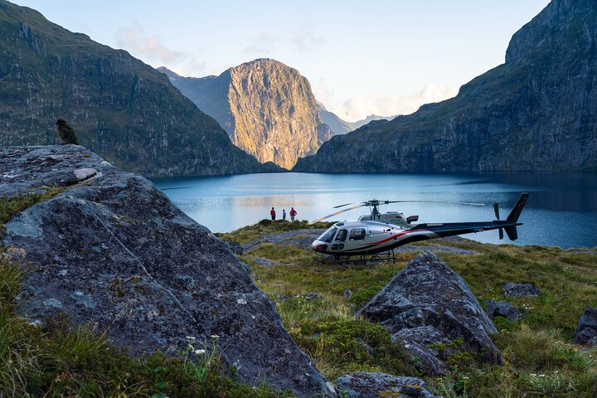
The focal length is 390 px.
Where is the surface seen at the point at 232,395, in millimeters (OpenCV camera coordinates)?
(-587, 1754, 3490)

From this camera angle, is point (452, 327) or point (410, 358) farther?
point (452, 327)

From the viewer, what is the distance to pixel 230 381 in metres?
3.64

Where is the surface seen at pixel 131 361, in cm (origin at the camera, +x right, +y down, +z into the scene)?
(-143, 140, 336)

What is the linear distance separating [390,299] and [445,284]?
171 cm

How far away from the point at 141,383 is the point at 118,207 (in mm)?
2695

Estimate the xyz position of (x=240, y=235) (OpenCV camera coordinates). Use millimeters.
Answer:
(-7922, 4888, 53094)

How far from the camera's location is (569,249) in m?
45.3

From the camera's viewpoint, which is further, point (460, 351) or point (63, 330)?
point (460, 351)

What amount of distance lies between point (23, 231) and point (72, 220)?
0.48m

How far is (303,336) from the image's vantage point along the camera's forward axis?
279 inches

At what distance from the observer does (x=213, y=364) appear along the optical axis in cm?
387

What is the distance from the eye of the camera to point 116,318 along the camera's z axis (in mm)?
3826

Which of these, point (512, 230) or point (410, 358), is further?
point (512, 230)

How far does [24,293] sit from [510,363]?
876 centimetres

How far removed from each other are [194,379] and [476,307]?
9435 mm

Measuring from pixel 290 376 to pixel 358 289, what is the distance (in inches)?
610

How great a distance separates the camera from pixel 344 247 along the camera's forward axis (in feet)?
90.6

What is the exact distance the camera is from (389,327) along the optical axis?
9648 mm

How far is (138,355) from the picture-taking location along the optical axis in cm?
363

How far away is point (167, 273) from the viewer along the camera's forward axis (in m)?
4.72

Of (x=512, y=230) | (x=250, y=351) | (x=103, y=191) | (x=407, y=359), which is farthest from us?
(x=512, y=230)

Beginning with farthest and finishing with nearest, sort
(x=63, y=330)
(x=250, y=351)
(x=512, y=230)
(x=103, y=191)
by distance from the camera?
(x=512, y=230), (x=103, y=191), (x=250, y=351), (x=63, y=330)
